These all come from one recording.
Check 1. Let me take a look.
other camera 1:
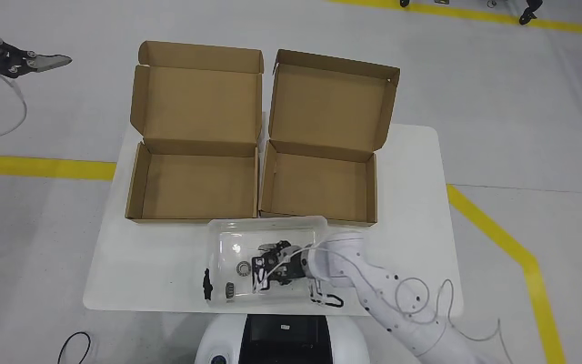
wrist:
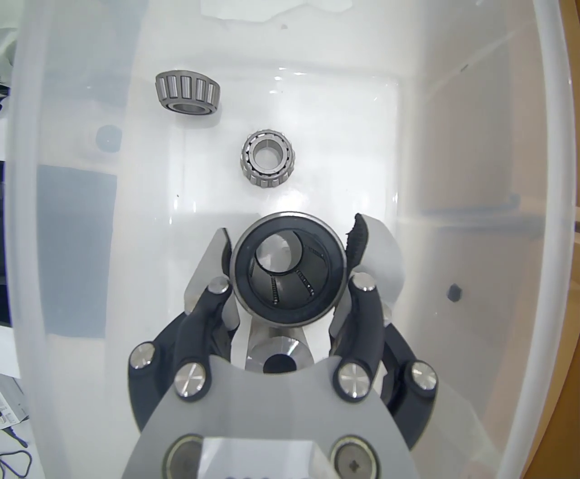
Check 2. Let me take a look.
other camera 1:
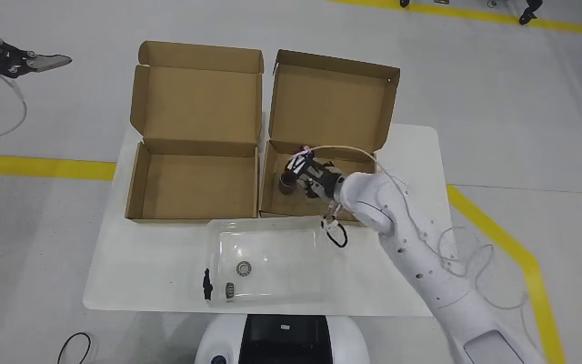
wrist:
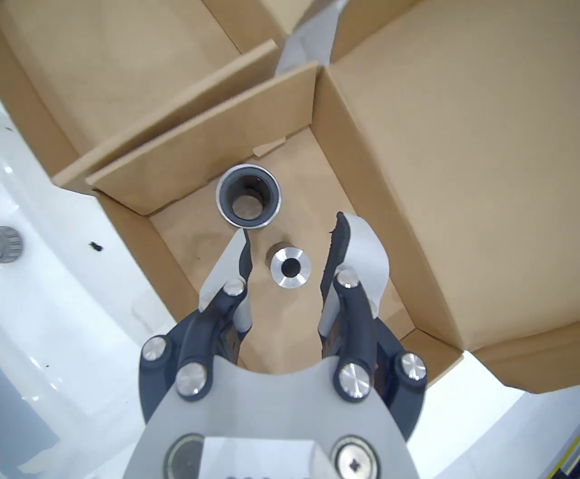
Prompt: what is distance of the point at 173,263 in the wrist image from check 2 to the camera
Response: 0.217 meters.

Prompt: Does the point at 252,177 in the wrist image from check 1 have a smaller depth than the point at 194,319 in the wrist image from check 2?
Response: No.

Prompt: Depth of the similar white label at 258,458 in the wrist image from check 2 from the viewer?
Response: 0.041 meters.

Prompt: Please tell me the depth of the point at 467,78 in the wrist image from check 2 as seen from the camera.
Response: 0.137 meters.

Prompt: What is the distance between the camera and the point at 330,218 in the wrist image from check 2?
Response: 0.244 meters.

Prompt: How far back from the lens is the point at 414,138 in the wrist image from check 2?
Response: 0.162 meters.

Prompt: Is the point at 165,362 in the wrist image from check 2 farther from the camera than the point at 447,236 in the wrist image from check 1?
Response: No.

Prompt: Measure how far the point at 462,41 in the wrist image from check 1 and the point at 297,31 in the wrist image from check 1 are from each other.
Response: 0.093 meters.

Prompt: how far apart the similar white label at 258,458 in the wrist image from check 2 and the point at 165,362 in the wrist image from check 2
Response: 0.041 meters.

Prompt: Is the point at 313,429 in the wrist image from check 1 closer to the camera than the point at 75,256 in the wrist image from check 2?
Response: Yes.

